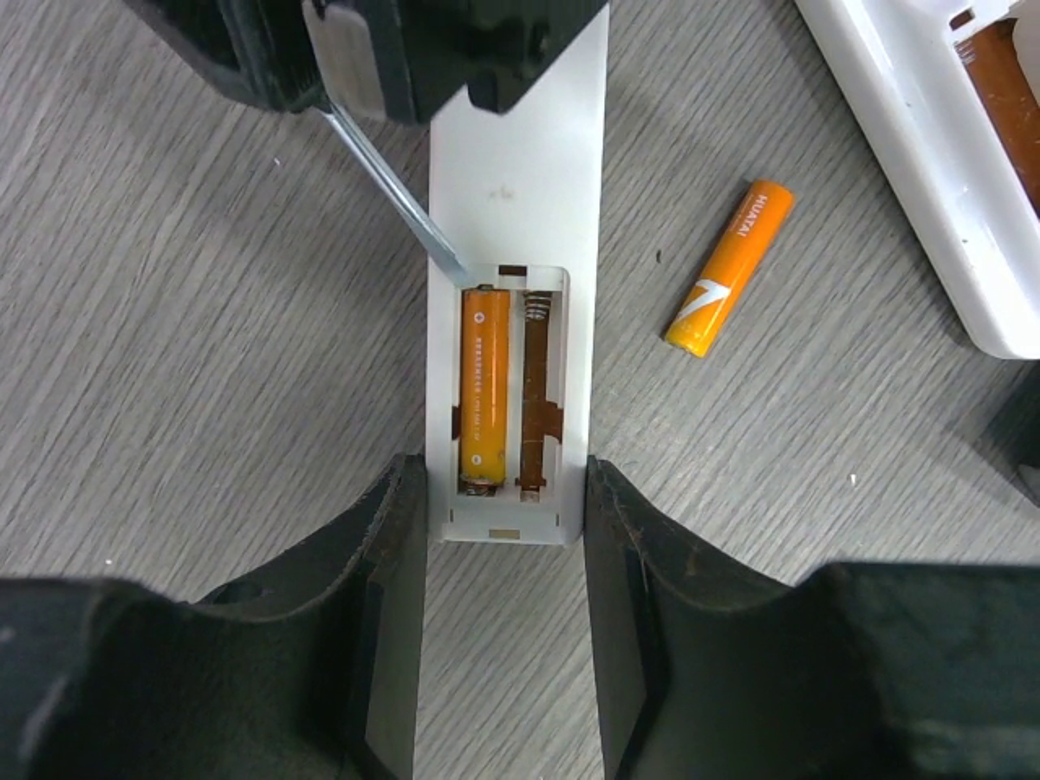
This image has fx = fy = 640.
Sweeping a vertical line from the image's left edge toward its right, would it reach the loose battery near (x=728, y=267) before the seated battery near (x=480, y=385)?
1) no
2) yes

1) no

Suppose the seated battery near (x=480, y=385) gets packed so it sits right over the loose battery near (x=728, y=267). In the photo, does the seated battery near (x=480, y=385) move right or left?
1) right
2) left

1) right

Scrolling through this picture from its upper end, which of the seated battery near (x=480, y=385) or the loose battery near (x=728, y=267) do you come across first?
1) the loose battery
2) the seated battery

1) the loose battery

